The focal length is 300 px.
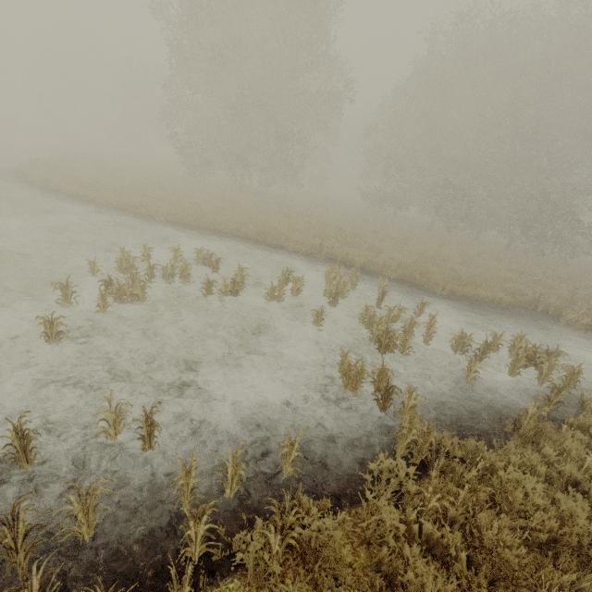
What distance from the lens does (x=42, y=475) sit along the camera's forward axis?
3469 millimetres

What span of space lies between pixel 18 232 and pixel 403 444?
13.2 metres

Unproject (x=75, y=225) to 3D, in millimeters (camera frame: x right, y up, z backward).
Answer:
(-8722, 2798, -11703)

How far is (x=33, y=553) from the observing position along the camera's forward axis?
2809mm

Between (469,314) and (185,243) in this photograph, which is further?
(185,243)

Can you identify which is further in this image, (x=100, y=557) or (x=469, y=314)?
(x=469, y=314)

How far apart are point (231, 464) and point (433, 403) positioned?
14.4 feet

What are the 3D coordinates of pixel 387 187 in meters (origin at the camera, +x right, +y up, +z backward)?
(9.02, 10.76, -29.30)

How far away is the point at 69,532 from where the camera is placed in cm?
279

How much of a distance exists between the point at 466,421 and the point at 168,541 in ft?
17.2

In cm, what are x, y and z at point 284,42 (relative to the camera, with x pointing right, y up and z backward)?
(-72, 1574, -1834)

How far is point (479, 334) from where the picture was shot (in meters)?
9.73

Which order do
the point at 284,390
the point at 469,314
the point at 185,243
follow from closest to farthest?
the point at 284,390 → the point at 469,314 → the point at 185,243

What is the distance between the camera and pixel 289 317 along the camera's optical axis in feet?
27.7

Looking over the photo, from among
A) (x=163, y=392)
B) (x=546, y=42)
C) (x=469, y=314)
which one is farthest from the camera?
(x=546, y=42)

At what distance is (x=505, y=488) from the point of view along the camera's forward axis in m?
4.10

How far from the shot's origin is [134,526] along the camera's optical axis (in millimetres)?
3152

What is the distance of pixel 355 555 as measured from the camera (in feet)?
10.6

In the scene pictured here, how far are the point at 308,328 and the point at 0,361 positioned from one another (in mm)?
6157

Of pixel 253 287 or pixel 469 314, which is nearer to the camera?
pixel 253 287

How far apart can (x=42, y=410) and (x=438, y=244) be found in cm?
2333

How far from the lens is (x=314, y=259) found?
1352cm
